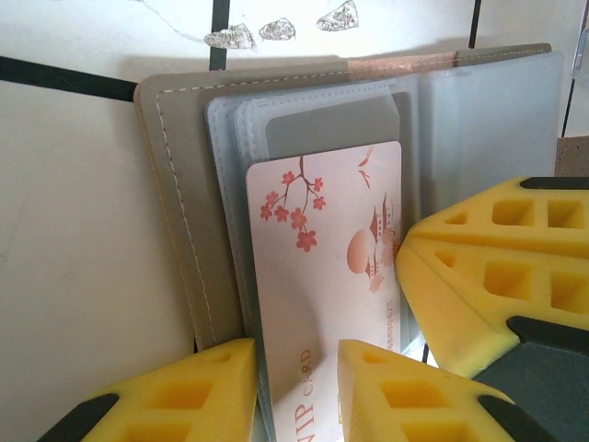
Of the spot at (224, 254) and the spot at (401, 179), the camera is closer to the spot at (224, 254).
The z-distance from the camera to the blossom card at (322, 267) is 9.3 centimeters.
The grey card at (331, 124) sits 8.7 centimeters from the camera.
